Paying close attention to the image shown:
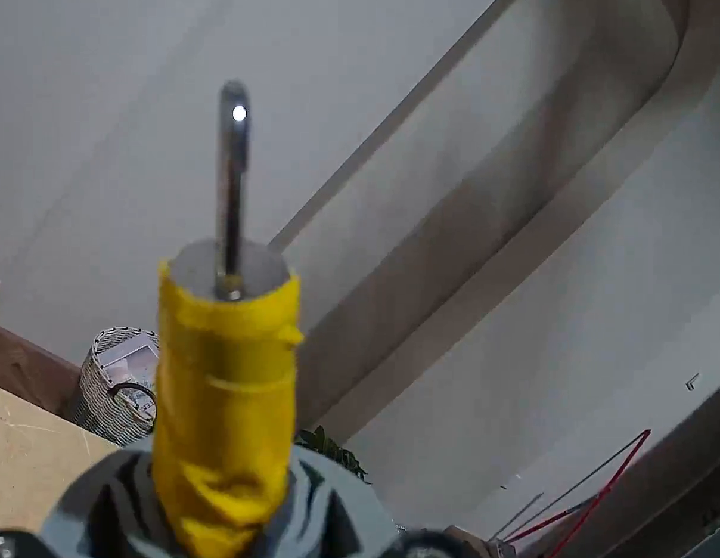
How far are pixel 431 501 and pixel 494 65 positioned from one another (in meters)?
1.712

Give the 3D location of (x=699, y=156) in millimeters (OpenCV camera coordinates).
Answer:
(1151, -404, 2018)

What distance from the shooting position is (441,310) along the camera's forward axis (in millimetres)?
2171

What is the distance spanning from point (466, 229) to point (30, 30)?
149.0 centimetres

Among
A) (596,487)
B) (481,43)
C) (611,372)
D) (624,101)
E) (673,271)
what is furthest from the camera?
(596,487)

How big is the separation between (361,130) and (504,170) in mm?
660

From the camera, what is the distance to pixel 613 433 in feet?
10.153

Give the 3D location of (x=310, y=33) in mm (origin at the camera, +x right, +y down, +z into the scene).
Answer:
(-104, -589, 1368)

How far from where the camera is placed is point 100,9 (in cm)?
131.7

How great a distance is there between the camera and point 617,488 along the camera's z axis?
341.4 centimetres

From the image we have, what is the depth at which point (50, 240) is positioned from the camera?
4.587 ft

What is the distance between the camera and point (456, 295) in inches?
85.36

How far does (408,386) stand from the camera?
2087mm

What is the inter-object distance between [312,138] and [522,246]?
0.921 metres

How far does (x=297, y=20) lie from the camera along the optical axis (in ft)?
4.395

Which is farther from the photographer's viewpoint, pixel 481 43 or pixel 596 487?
pixel 596 487

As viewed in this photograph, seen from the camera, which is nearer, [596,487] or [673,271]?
[673,271]

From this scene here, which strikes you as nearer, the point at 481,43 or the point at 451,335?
the point at 481,43

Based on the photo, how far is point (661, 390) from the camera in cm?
305.3

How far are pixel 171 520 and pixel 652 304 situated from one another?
2.505 m

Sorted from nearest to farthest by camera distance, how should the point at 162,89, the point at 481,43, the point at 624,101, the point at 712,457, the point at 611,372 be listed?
the point at 162,89, the point at 481,43, the point at 624,101, the point at 611,372, the point at 712,457

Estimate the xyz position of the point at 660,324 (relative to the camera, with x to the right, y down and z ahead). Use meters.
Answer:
(1.180, 0.178, 2.385)

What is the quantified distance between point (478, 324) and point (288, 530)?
2009mm
